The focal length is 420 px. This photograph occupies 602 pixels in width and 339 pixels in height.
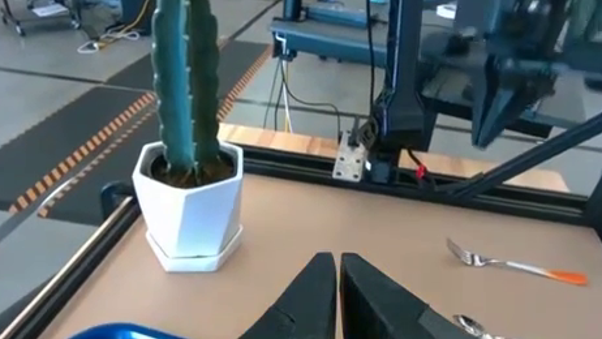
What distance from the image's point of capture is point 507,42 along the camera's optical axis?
0.36 metres

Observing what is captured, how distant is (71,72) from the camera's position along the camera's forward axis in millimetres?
3687

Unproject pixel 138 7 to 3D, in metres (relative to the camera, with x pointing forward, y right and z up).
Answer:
(4.897, -1.847, 1.837)

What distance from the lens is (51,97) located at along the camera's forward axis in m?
3.23

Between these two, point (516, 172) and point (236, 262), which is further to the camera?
point (516, 172)

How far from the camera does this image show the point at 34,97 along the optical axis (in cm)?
321.5

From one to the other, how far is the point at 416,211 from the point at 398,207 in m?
0.03

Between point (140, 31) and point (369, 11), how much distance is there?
416.3 cm

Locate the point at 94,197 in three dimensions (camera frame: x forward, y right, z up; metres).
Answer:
(2.210, -1.091, -0.150)

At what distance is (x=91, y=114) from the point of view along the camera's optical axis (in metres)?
3.04

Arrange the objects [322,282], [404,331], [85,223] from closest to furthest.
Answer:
[404,331] < [322,282] < [85,223]

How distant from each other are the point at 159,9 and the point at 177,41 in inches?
1.32

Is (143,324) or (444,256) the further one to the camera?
(444,256)

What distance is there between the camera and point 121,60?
3972 mm

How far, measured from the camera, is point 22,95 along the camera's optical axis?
10.578ft

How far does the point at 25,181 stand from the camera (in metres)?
2.29

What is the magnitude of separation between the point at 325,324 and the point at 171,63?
1.424 feet

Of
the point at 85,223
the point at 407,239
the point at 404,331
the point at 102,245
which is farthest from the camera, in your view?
the point at 85,223

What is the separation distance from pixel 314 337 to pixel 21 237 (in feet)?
7.48

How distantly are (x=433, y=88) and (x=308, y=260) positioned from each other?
0.69m

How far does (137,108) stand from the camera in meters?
3.14

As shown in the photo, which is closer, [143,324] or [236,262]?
[143,324]

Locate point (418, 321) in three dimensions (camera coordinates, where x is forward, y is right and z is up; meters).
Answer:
(0.067, 0.019, -0.025)
